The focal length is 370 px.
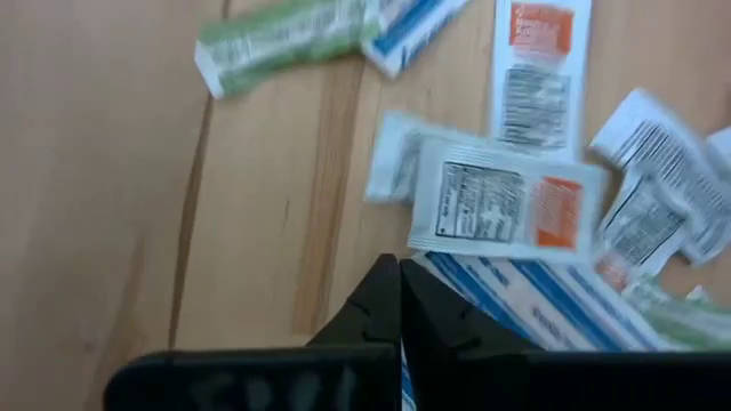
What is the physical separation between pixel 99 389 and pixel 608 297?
15.9 centimetres

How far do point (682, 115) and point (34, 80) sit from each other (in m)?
0.208

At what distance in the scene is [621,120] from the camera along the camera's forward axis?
4.94 inches

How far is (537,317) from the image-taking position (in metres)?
0.118

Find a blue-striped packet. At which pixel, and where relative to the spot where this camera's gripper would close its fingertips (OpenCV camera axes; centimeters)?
(537,311), offset (4.4, 1.4, 0.8)

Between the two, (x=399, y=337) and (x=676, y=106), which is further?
(x=676, y=106)

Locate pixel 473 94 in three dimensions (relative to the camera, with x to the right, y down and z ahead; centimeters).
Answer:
(3.4, -3.7, 12.0)

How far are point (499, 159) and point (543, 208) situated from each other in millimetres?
21

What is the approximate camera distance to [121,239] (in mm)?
106

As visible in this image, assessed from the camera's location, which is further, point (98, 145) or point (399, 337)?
point (98, 145)

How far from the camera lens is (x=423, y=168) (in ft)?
0.378

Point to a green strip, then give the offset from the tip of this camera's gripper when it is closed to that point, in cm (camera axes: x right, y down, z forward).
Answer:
(286, 42), offset (-3.5, -6.9, 0.2)

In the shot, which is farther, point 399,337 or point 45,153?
point 45,153

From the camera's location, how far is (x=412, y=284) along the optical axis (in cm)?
8.6

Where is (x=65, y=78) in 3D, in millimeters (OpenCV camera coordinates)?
(-87, -38, 105)

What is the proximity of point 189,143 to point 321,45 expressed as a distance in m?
0.050

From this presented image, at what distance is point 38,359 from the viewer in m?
0.103

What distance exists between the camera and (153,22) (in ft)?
0.356

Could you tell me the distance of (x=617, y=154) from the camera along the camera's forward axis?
124 mm
